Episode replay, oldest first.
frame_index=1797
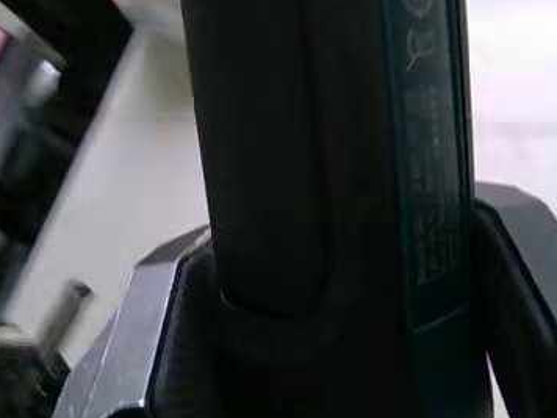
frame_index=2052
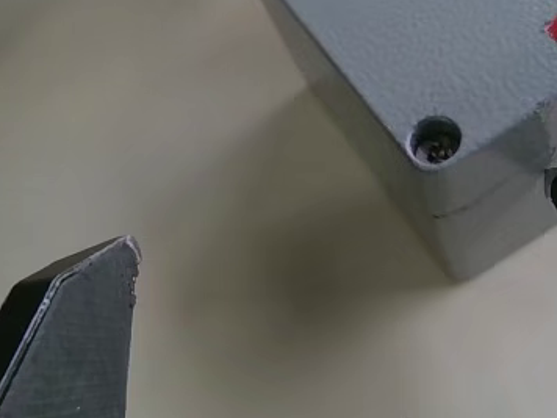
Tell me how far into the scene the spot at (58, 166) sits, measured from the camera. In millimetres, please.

166

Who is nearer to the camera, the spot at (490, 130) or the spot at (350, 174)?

spot at (490, 130)

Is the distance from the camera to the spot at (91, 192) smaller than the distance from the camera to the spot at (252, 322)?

No.

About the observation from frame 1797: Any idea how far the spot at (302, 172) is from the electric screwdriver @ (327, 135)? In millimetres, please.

5

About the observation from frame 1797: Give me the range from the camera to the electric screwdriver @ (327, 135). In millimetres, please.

67

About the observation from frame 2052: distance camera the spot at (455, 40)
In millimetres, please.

87

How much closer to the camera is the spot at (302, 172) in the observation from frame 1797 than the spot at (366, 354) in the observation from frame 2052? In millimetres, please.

55

